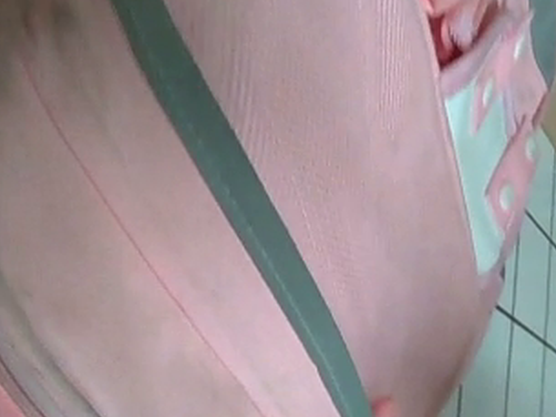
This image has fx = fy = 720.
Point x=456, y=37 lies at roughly 9.5 inches from the camera.
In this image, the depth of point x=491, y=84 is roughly 10.7 inches.
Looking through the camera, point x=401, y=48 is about 7.8 inches away.
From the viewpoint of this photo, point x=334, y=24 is 6.9 inches away.
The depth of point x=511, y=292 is 23.2 inches.
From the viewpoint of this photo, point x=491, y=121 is 10.9 inches away.
